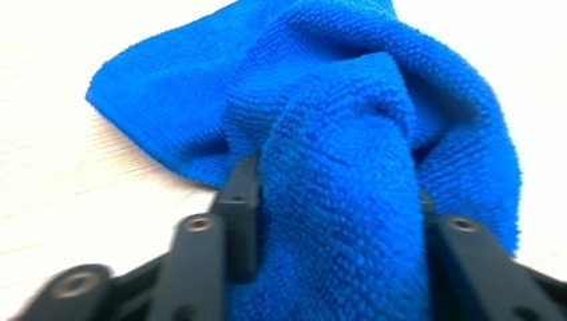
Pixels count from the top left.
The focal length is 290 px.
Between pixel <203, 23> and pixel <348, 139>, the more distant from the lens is pixel <203, 23>.
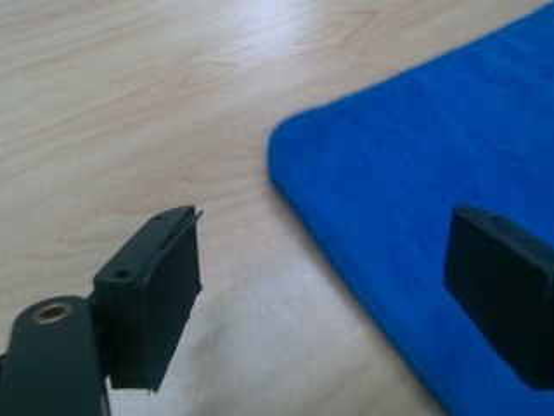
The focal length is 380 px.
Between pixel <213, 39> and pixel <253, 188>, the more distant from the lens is pixel <213, 39>.
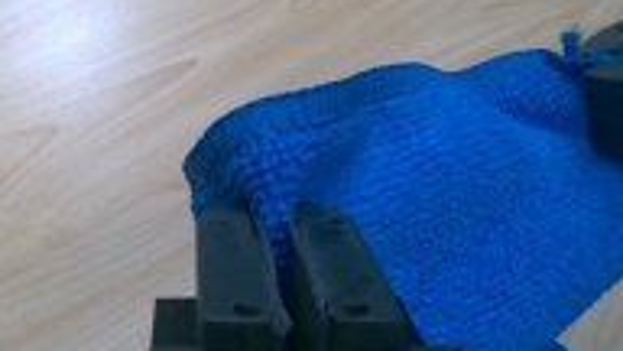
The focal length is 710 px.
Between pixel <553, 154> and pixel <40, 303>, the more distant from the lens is pixel <40, 303>.
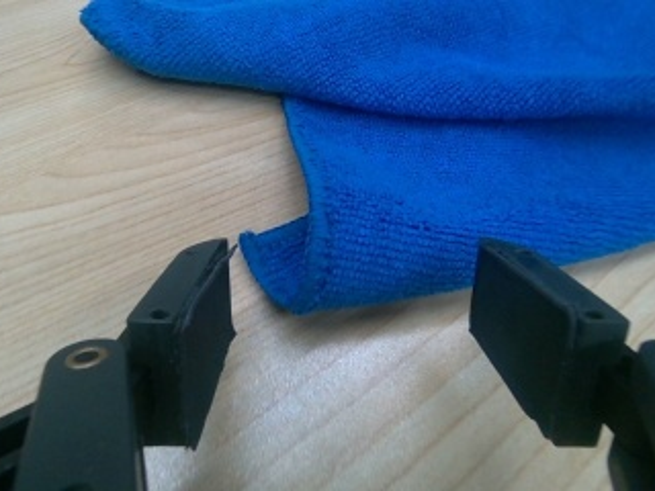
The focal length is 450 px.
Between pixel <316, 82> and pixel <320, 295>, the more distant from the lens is pixel <316, 82>.
